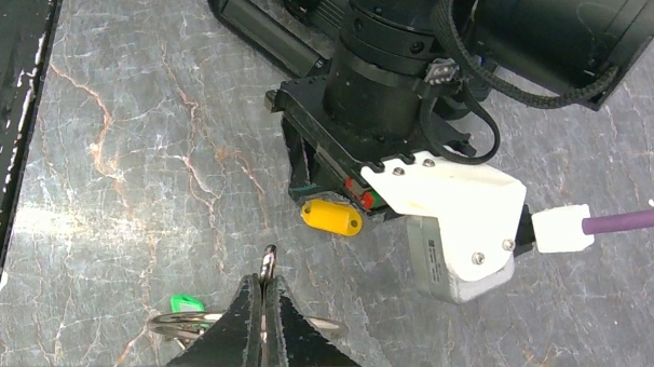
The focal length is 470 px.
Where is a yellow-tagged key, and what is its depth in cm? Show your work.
Position in the image: (334, 218)
Edge pixels: (301, 210), (362, 224)
Apparent size = √((362 - 301)² + (224 - 210)²) = 63 px
Physical size ≈ 4.9 cm
Depth = focal length × physical size / apparent size = 470 × 4.9 / 63 = 36.6 cm
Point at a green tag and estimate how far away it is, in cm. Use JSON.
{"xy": [185, 304], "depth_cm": 31.4}
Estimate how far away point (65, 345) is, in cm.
29.5
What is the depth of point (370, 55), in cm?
20.9
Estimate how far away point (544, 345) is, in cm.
37.2
